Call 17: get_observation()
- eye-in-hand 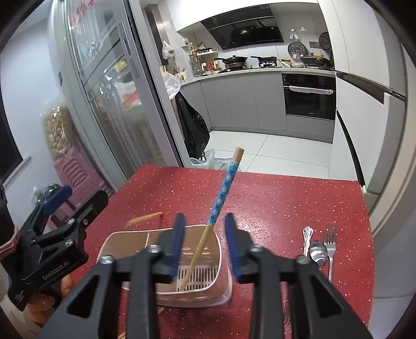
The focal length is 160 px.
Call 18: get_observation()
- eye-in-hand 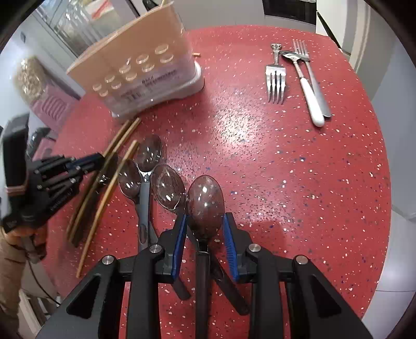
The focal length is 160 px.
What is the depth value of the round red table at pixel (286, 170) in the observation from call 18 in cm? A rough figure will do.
It's about 14 centimetres away.
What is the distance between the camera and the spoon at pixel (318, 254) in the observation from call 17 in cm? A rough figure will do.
Estimated at 19 centimetres.
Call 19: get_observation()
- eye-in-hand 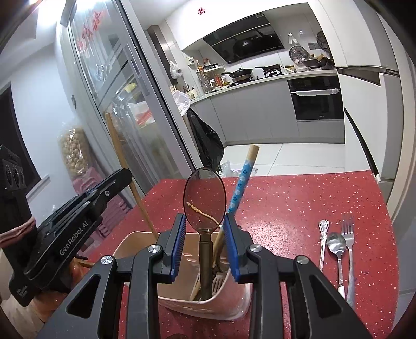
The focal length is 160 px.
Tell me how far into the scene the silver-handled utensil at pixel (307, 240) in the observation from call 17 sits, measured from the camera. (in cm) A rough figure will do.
Close to 23 centimetres.
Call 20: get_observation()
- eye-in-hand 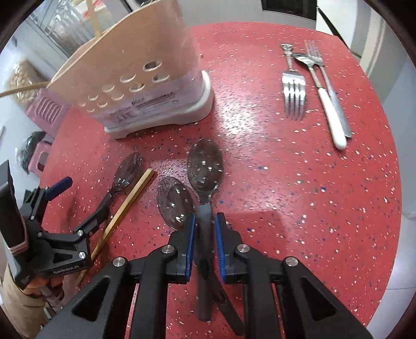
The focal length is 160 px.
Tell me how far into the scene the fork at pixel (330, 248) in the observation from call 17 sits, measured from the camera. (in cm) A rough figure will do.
The depth is 20 centimetres.
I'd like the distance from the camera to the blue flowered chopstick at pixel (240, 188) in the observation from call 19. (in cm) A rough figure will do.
13 centimetres or so.
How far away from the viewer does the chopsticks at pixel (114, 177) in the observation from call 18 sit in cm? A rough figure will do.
19 centimetres or so.
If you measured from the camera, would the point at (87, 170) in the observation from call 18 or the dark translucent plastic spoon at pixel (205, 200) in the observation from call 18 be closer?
The dark translucent plastic spoon at pixel (205, 200) in the observation from call 18, I think.
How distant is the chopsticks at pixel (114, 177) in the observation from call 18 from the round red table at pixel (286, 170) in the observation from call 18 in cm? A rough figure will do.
20 centimetres
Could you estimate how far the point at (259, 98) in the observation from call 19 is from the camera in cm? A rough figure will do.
That's 154 centimetres.
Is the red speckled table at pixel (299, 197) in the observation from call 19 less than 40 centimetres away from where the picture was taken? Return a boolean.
True
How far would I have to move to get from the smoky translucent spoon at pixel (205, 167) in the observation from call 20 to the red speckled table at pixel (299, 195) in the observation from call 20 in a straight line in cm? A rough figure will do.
About 9 centimetres apart.
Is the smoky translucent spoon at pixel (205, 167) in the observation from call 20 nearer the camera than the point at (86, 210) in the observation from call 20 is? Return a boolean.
True
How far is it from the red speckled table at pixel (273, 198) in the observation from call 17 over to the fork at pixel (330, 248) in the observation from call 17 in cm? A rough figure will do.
approx 17 centimetres
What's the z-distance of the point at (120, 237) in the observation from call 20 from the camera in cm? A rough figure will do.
The depth is 15 centimetres.
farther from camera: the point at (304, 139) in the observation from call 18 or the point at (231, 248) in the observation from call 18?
My answer is the point at (304, 139) in the observation from call 18.
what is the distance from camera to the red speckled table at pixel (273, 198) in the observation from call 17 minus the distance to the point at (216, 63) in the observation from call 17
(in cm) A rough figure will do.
Something like -151 centimetres.
